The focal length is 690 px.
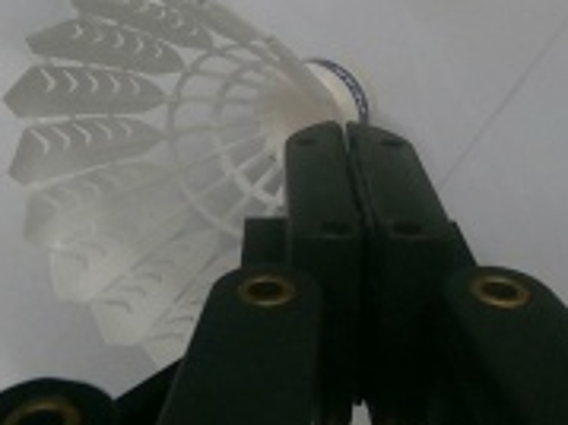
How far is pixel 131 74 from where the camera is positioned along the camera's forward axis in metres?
0.15

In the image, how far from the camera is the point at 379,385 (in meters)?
0.08

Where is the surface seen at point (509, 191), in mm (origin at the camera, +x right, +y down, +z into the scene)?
(59, -5, 179)

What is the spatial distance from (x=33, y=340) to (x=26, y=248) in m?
0.02

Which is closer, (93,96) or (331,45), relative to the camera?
(93,96)

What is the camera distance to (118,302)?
0.15 meters

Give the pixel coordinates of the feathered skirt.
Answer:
(141, 166)

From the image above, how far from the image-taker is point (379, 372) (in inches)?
3.27

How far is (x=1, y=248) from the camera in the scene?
0.566ft

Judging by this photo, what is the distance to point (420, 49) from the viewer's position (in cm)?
19.7

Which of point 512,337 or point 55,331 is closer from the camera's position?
point 512,337

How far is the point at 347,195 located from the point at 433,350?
2.4 centimetres

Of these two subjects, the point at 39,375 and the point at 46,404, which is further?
the point at 39,375

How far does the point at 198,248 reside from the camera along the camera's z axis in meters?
0.15

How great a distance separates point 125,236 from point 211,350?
91 mm

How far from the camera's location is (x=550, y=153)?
0.18 m

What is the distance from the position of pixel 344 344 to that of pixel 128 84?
0.311 feet

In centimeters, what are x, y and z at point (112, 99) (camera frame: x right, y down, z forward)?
(-3.8, -2.5, 15.3)
